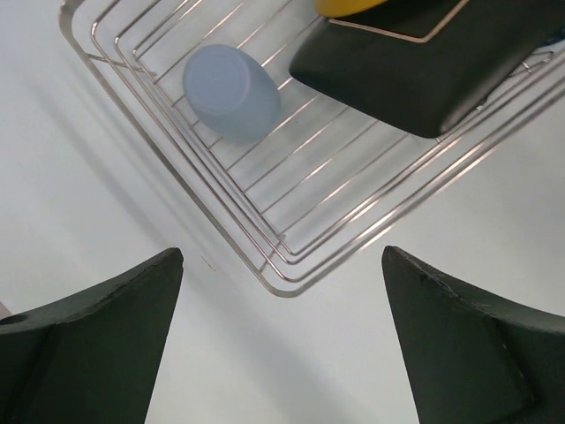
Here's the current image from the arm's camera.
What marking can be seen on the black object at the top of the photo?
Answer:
It has a thin tan stripe running across it.
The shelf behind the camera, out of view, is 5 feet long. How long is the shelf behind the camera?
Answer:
The shelf behind the camera is 5 feet long.
Given the gripper's current pointing direction, how far ahead of the fingertips is the spot at (231, 93)?
Answer:
16.4 cm
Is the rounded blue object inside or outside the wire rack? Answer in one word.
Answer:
Inside
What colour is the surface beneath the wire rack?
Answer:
White or very pale grey
Please check if the fingers are aligned to the spot at (231, 93) within 3 cm. Return a boolean.
Answer:
False
Right or left: which way to slide the gripper toward the spot at (424, 79)?
Answer:
Right
